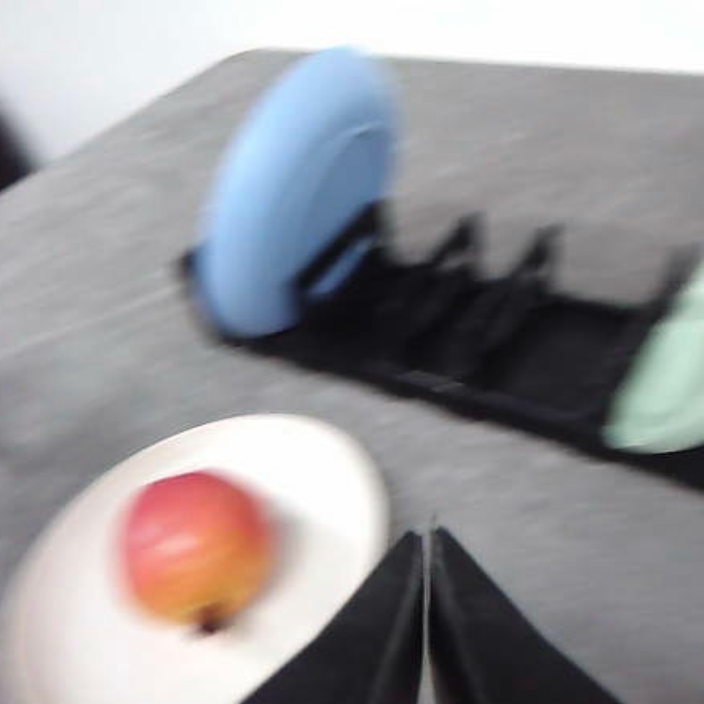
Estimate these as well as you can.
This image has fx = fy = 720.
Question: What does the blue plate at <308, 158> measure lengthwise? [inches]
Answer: about 7.6 inches

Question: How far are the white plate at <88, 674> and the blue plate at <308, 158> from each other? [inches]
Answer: about 11.9 inches

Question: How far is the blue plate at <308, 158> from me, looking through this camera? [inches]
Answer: about 16.6 inches

